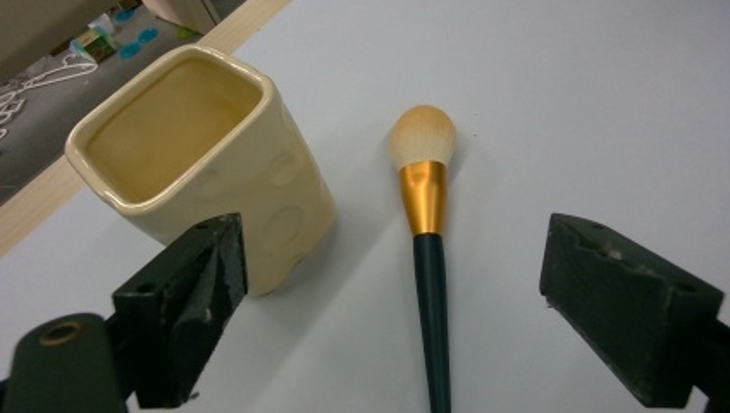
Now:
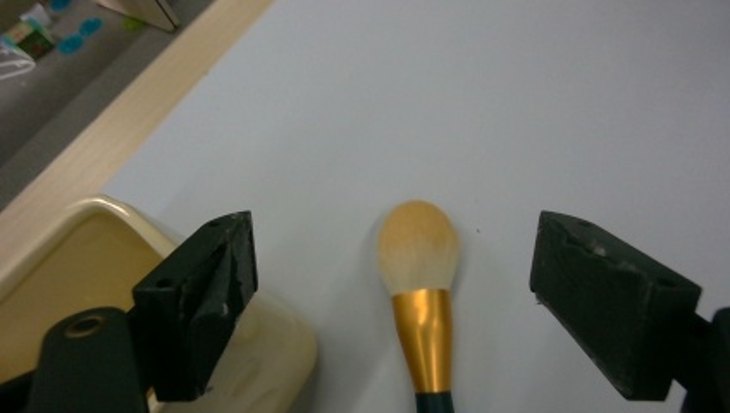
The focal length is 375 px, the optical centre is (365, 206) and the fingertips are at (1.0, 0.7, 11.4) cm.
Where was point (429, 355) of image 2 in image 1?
[426, 206]
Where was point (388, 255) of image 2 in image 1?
[398, 139]
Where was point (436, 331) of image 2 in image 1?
[432, 191]
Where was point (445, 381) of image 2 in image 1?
[436, 226]
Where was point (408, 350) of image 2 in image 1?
[409, 205]
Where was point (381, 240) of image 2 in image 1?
[393, 130]
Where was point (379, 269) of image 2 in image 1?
[391, 154]
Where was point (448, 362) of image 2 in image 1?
[442, 214]
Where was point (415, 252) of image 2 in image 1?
[419, 133]
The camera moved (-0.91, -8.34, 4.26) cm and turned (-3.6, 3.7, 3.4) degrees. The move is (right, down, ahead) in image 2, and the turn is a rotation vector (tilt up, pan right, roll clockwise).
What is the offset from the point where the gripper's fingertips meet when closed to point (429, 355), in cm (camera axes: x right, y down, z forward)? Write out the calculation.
Same point in image 1: (426, 206)
Lens distortion: small
Without the rotation = (426, 206) rotated by (3.6, -3.7, -3.4) degrees = (401, 180)
Parallax in y = 180 - 355 = -175 px
Pixels from centre = 180 - 206 = -26 px
Depth = (focal length × move down - pixels from centre × move ahead) / parallax = (375 × (-8.34) - (-26) × 4.26) / (-175) = (-3127.5 - (-110.76)) / (-175) = -3016.74 / (-175) = 17.2 cm
Right of the camera = (x - centre x) × depth / focal length = (429 - 365) × 17.2 / 375 = 2.9 cm
Down from the camera = (y - centre y) × depth / focal length = (355 - 206) × 17.2 / 375 = 6.8 cm
Offset = (right, down, depth) - fingertips = (2.9, 6.8, 17.2) - (1.0, 0.7, 11.4) = (1.9, 6.1, 5.8) cm
Between the fingers? no
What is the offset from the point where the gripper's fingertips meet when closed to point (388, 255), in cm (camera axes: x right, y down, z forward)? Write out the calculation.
Same point in image 1: (398, 139)
Lens distortion: small
Without the rotation = (398, 139) rotated by (3.6, -3.7, -3.4) degrees = (369, 113)
Parallax in y = 113 - 255 = -142 px
Pixels from centre = 113 - 206 = -93 px
Depth = (focal length × move down - pixels from centre × move ahead) / parallax = (375 × (-8.34) - (-93) × 4.26) / (-142) = (-3127.5 - (-396.18)) / (-142) = -2731.32 / (-142) = 19.2 cm
Right of the camera = (x - centre x) × depth / focal length = (388 - 365) × 19.2 / 375 = 1.2 cm
Down from the camera = (y - centre y) × depth / focal length = (255 - 206) × 19.2 / 375 = 2.5 cm
Offset = (right, down, depth) - fingertips = (1.2, 2.5, 19.2) - (1.0, 0.7, 11.4) = (0.2, 1.8, 7.8) cm
Between the fingers? no
